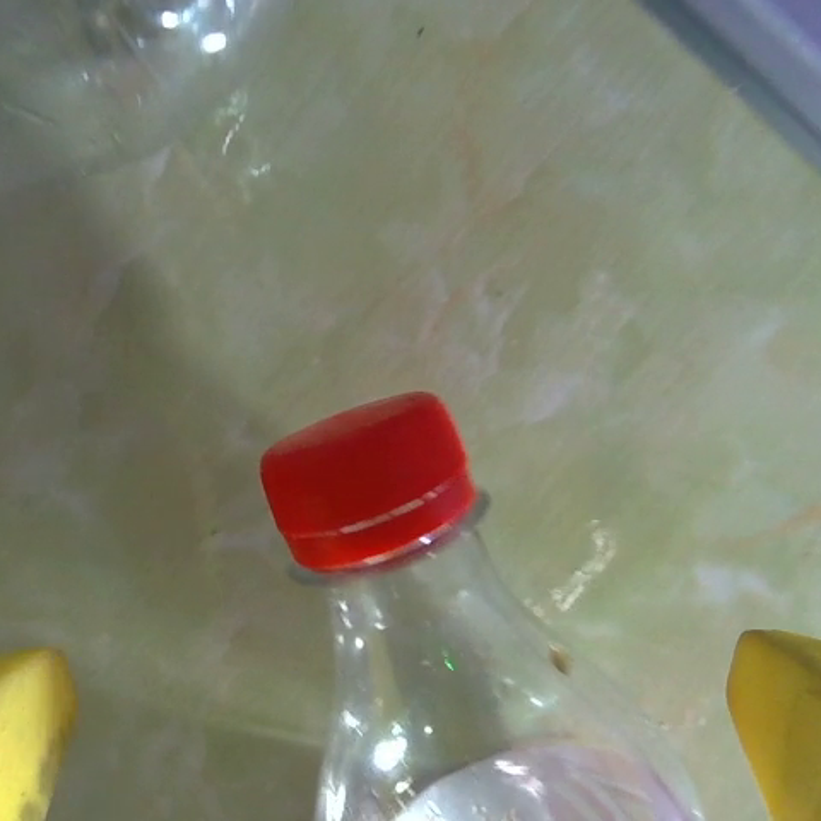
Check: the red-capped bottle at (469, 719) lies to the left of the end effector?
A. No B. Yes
A. No
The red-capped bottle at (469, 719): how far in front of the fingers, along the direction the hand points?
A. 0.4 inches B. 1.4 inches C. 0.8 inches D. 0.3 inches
C. 0.8 inches
